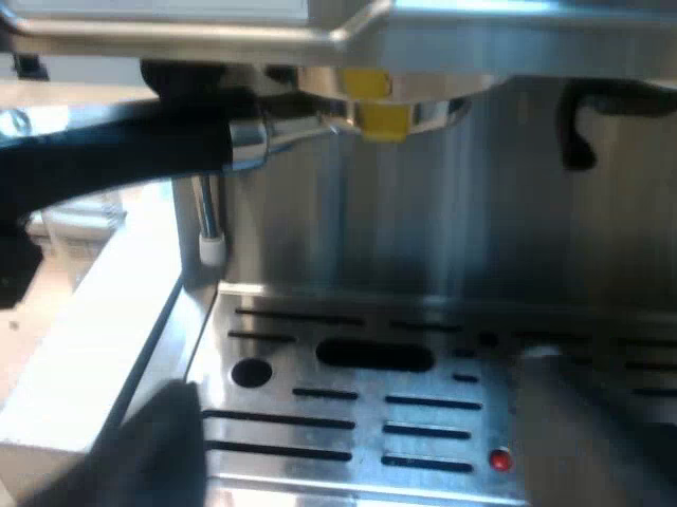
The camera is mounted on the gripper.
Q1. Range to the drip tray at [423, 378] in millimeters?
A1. ~296 mm

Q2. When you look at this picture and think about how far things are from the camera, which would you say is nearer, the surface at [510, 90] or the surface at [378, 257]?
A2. the surface at [510, 90]

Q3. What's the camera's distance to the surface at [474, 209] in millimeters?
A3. ~304 mm

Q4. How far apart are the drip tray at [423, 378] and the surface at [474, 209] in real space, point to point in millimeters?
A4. ~83 mm

